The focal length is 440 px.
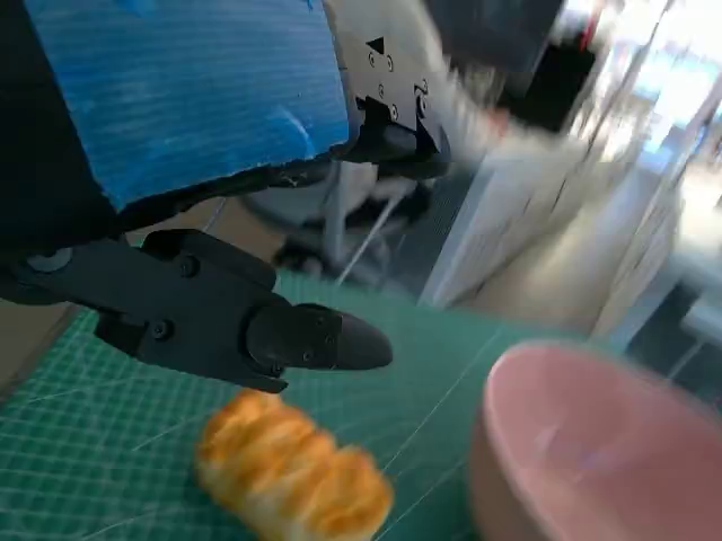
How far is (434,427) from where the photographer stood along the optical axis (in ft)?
1.13

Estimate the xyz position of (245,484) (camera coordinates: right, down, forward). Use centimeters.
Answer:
(-5.8, 10.6, 22.2)

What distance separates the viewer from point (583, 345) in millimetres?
530

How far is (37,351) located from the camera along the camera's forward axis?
292 millimetres

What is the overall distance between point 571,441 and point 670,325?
911 millimetres

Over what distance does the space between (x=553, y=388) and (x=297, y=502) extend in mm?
206

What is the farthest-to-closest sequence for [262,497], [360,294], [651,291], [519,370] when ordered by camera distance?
[651,291] → [360,294] → [519,370] → [262,497]

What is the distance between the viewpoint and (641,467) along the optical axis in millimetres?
310

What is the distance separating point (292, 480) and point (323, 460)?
0.02 metres

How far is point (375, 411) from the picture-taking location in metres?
0.34

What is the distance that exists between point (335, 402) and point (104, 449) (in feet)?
0.50

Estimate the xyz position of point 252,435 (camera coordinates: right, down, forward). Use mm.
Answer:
(-57, 86, 234)

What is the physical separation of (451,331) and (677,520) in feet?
0.78

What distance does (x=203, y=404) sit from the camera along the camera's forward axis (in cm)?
29.8

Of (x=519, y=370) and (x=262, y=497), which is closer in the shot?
(x=262, y=497)

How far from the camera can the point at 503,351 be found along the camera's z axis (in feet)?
1.53

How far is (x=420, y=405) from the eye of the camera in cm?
36.0

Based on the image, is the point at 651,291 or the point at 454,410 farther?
the point at 651,291

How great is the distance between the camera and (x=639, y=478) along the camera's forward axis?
30.8cm

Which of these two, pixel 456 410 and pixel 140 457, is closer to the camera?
pixel 140 457

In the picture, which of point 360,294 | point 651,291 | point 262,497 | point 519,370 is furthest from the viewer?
point 651,291

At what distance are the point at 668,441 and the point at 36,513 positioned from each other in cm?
38.6

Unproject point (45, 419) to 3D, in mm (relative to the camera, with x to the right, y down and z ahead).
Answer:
(-182, 85, 254)
